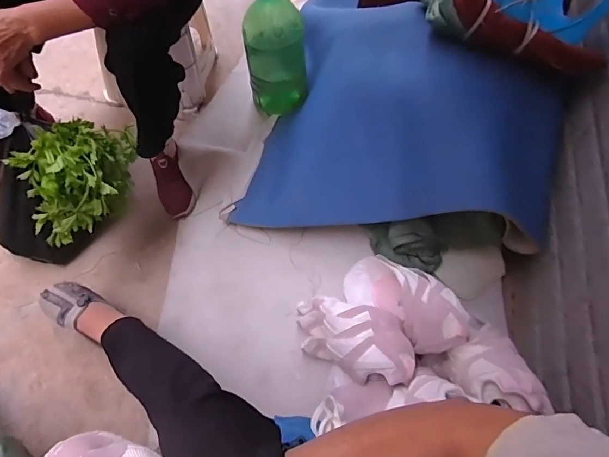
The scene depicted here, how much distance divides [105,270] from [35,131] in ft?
1.134

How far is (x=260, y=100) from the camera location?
115.8cm

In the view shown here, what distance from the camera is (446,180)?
0.883 meters

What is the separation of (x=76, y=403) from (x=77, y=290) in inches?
8.97

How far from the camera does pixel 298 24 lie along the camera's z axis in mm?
989

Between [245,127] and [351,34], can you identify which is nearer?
[351,34]

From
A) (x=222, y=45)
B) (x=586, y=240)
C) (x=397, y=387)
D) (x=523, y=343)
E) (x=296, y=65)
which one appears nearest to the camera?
(x=397, y=387)

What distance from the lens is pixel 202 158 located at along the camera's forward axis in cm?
103.2

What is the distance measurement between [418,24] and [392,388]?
2.588 ft

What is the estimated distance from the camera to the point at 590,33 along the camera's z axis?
1.038 metres

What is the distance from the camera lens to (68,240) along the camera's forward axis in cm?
75.2

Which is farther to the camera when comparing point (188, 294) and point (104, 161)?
point (188, 294)

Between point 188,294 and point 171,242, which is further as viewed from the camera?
point 171,242

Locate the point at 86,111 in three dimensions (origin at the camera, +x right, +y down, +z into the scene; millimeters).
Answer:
(-633, -338, 1108)

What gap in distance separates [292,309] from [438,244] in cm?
36.4

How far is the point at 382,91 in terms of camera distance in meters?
0.917

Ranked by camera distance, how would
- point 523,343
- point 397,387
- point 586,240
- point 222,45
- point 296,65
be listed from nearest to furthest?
point 397,387, point 586,240, point 523,343, point 296,65, point 222,45

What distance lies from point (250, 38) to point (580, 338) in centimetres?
94.3

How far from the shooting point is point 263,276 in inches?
36.18

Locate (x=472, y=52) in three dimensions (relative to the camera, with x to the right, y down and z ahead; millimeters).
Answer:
(355, -377, 897)

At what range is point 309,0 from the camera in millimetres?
1486

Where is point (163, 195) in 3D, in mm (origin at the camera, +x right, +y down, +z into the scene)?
(-352, -83, 969)

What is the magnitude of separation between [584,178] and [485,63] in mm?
313
